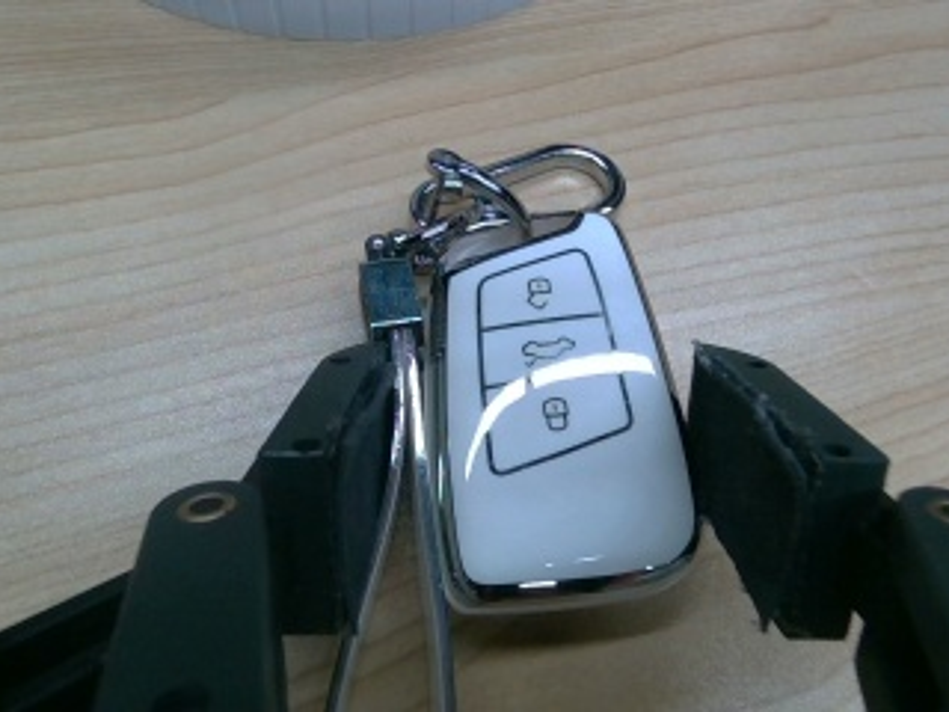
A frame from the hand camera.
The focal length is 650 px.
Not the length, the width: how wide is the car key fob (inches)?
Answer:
1.3
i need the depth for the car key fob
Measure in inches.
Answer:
3.2
